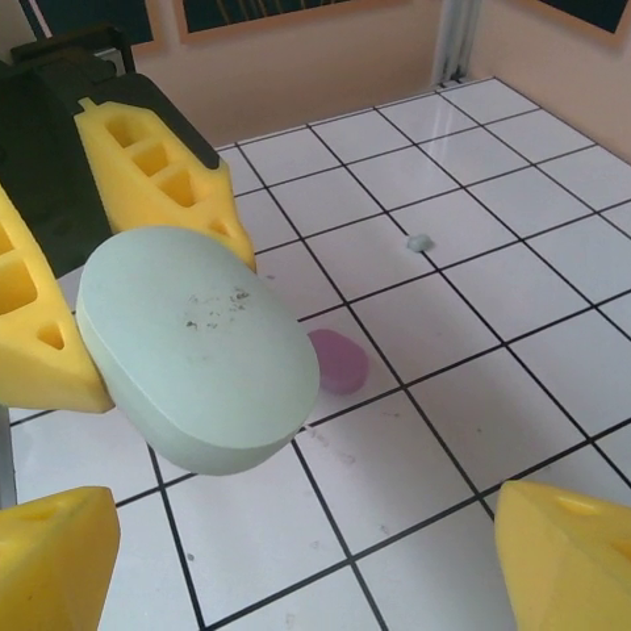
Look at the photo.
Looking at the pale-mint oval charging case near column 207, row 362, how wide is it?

Around 4.0 cm

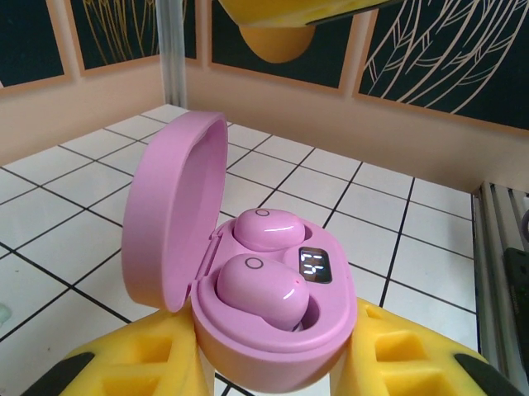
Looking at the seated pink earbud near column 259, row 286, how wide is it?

Around 1.3 cm

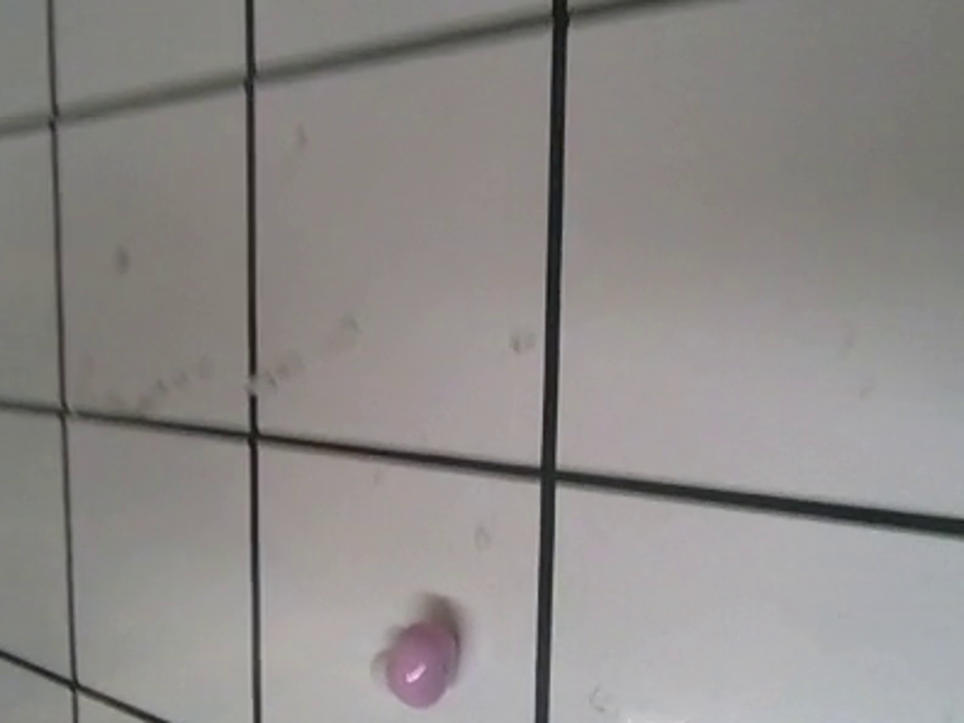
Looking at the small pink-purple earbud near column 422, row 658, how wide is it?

Around 2.4 cm

